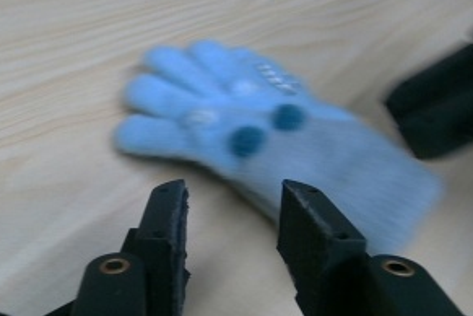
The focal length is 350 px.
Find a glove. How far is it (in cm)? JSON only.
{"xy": [314, 145], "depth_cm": 14.0}
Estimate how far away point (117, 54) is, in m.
0.177
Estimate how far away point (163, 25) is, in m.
0.198
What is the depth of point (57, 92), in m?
0.157
